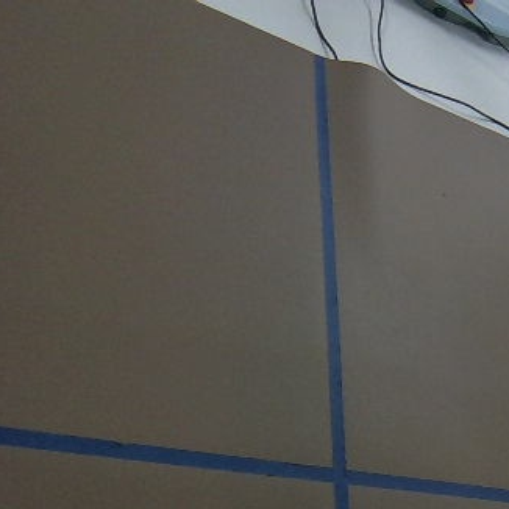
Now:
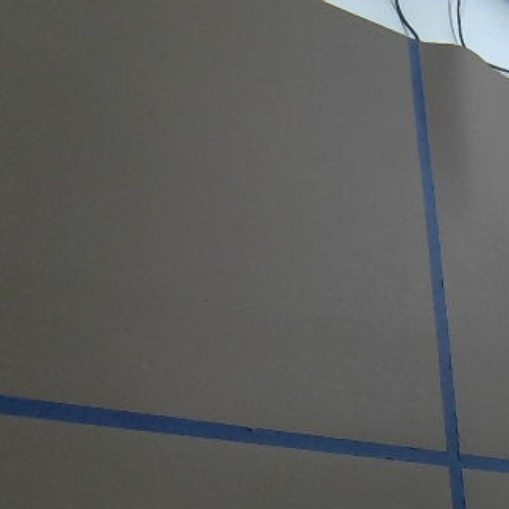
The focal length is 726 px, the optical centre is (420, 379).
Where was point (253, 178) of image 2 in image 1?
[141, 190]
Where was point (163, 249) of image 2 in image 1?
[36, 258]
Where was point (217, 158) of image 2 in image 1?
[103, 168]
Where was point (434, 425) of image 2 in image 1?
[321, 440]
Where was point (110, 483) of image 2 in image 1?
out of view
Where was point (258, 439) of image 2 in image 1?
[128, 454]
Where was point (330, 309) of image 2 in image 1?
[215, 323]
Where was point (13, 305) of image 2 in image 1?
out of view
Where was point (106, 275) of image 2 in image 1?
out of view
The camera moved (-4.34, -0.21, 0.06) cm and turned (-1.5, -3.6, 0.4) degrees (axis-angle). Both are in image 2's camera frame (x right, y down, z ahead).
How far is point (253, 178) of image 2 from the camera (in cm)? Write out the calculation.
Match in image 1: (141, 190)
Lens distortion: small
With the camera's turn undone = (141, 190) rotated by (1.5, 3.6, -0.4) degrees = (189, 176)
Shift in x = 189 − 253 = -64 px
Pixels from centre = 189 − 420 = -231 px
Depth = (focal length × move right − pixels from centre × move ahead) ÷ shift = (726 × (-4.34) − (-231) × 0.06) ÷ (-64) = (-3150.84 − (-13.86)) ÷ (-64) = -3136.98 ÷ (-64) = 49.0 cm
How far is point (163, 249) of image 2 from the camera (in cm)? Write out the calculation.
Match in image 1: (36, 258)
Lens distortion: small
With the camera's turn undone = (36, 258) rotated by (1.5, 3.6, -0.4) degrees = (90, 245)
Shift in x = 90 − 163 = -73 px
Pixels from centre = 90 − 420 = -330 px
Depth = (focal length × move right − pixels from centre × move ahead) ÷ shift = (726 × (-4.34) − (-330) × 0.06) ÷ (-73) = (-3150.84 − (-19.8)) ÷ (-73) = -3131.04 ÷ (-73) = 42.9 cm
